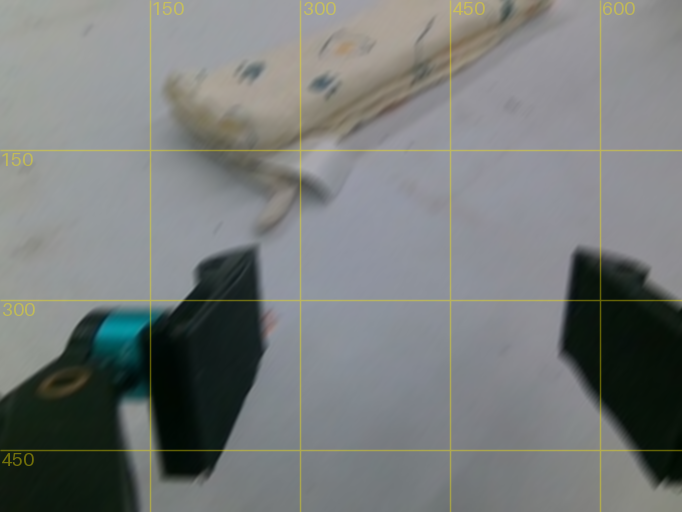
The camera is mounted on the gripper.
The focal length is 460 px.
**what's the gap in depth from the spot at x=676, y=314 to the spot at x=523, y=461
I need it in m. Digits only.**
0.069

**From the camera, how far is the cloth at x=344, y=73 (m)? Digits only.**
0.231

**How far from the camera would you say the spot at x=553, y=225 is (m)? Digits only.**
0.202

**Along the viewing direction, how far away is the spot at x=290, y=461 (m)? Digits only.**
0.141

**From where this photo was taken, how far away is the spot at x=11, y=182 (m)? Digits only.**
0.224

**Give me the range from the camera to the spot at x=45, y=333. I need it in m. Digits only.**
0.171

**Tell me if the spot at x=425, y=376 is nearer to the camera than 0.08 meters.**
No.

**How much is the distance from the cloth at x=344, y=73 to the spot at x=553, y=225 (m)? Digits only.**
0.125

